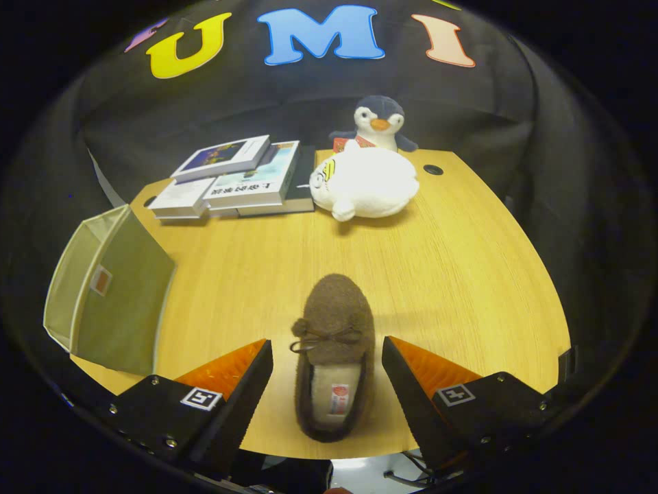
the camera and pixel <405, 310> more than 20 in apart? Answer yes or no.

No

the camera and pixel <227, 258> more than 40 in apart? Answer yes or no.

No

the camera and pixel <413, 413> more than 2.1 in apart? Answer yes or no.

Yes

